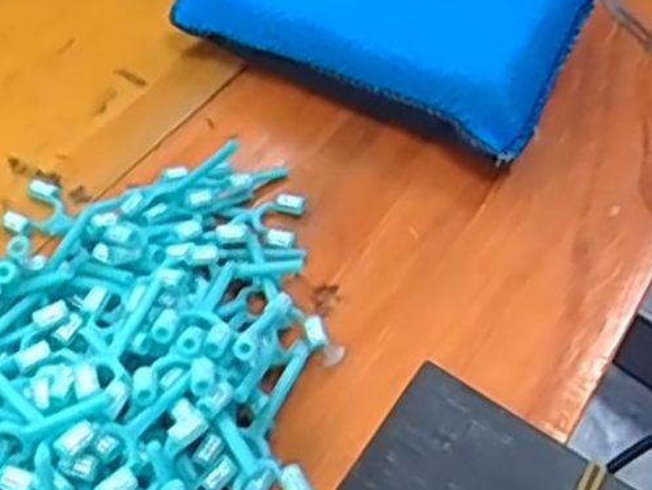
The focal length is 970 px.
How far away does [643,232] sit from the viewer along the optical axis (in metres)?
0.275

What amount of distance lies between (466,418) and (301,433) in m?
0.039

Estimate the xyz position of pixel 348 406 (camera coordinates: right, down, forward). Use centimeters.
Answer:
(0.6, 3.8, 23.9)

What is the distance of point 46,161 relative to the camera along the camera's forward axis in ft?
0.921

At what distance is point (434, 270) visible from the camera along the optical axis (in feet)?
0.861

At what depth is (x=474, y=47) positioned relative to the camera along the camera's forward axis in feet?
0.883

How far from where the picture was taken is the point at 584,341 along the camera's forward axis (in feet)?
0.834

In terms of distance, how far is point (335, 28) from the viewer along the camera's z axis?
0.909 ft

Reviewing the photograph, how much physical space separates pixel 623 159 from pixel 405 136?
0.067 meters

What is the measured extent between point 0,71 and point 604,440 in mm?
364

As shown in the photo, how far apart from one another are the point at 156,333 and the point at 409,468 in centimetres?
6.4

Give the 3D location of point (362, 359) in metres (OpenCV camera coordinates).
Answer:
(0.009, 0.028, 0.247)

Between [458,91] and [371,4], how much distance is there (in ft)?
0.131

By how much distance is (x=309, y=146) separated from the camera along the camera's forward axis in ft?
0.951

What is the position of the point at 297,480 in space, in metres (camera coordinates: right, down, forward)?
(-0.006, 0.047, 0.208)

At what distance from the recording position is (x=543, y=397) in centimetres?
24.2

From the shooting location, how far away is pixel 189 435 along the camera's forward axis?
20.5cm
